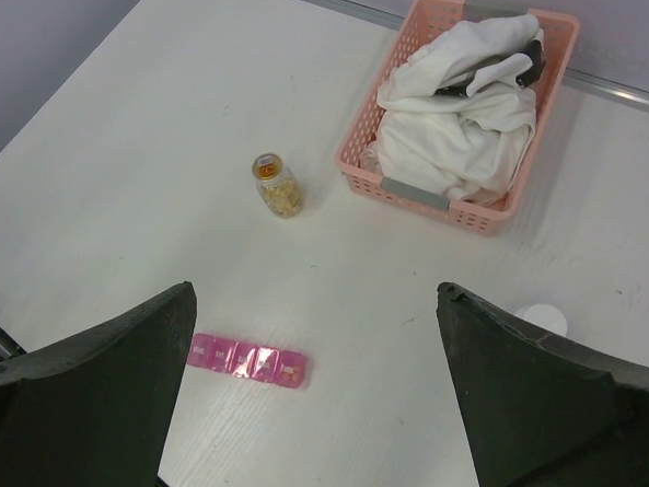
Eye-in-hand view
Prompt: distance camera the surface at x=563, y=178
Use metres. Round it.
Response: approximately 0.53 meters

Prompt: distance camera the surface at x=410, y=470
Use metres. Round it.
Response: approximately 0.45 meters

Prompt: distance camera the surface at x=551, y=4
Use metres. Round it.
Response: approximately 0.54 meters

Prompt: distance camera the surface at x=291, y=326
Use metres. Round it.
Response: approximately 0.52 meters

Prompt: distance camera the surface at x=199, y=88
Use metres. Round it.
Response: approximately 0.69 meters

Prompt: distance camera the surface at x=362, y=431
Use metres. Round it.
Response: approximately 0.47 meters

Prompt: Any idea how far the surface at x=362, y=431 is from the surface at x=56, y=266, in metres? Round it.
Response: approximately 0.49 meters

